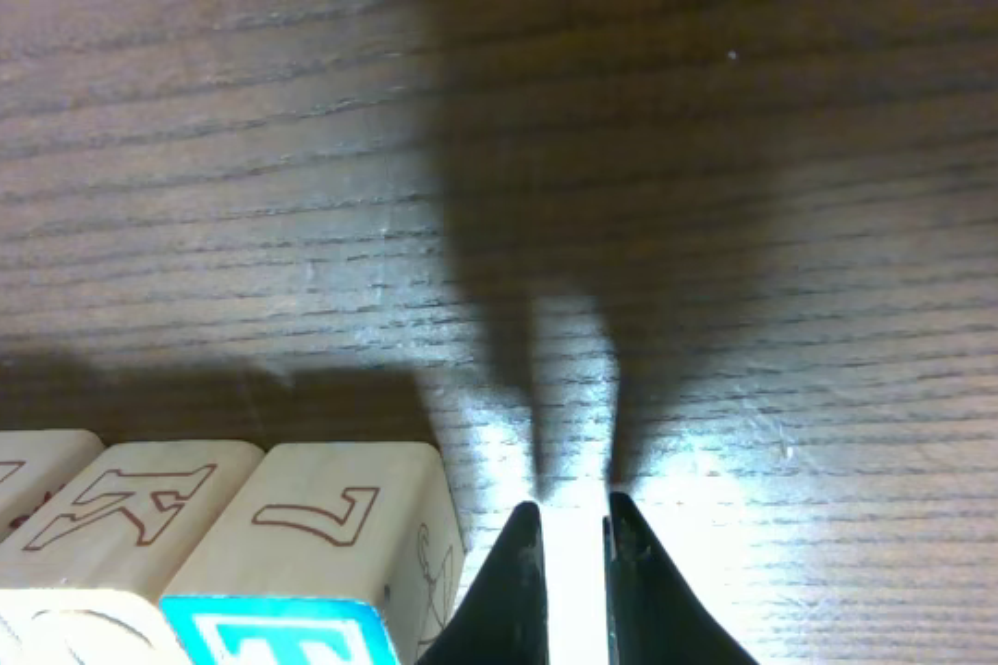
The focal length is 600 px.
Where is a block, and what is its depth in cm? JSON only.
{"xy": [316, 579], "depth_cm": 7.7}
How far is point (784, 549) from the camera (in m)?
0.103
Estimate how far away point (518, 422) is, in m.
0.095
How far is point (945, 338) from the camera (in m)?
0.082
